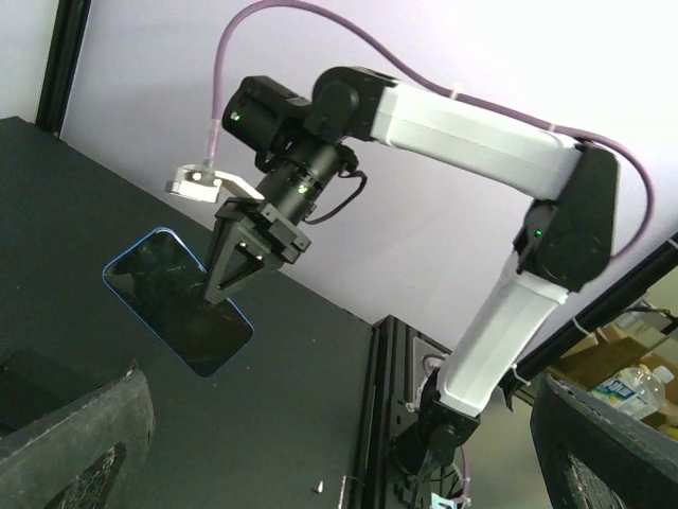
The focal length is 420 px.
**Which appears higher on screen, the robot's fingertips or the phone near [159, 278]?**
the phone near [159, 278]

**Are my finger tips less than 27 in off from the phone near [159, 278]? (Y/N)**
Y

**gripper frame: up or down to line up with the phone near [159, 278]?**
down

